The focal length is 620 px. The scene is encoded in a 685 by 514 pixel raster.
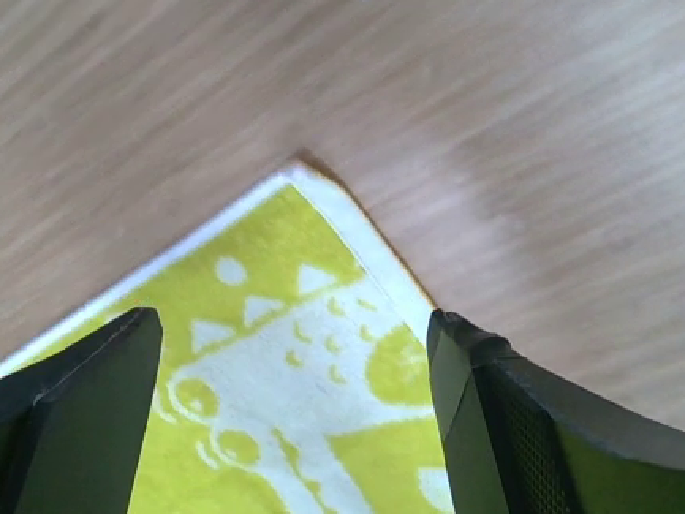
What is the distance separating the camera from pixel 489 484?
104 millimetres

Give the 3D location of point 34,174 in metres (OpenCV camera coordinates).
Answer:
(-0.148, -0.039, 0.286)

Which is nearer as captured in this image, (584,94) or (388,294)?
(584,94)

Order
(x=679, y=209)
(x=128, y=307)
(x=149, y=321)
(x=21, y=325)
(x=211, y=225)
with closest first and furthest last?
1. (x=149, y=321)
2. (x=679, y=209)
3. (x=211, y=225)
4. (x=128, y=307)
5. (x=21, y=325)

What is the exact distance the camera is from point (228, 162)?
0.885 feet

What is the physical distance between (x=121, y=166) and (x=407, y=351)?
158 mm

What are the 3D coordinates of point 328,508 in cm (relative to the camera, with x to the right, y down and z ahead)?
(-0.8, 14.0, 34.6)

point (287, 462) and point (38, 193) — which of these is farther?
point (287, 462)

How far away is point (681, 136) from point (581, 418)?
19.5cm

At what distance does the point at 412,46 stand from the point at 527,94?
4.8 cm

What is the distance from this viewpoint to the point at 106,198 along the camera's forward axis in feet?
0.94

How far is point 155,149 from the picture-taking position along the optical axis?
0.892 ft

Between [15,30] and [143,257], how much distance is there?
11.5 centimetres

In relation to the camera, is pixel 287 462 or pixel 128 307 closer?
pixel 128 307

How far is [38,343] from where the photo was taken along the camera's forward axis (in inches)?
12.75

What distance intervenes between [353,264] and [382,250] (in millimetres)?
15

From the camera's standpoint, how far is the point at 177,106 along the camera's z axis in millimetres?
262

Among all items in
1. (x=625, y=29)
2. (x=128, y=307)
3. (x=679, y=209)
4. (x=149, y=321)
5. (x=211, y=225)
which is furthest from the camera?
(x=128, y=307)

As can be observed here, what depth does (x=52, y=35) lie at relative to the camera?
257 millimetres

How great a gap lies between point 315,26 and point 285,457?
0.22m

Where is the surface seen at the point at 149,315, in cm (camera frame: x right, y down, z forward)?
(-4.4, 1.3, 13.8)

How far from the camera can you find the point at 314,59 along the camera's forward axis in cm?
24.7

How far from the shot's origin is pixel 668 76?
0.762 ft
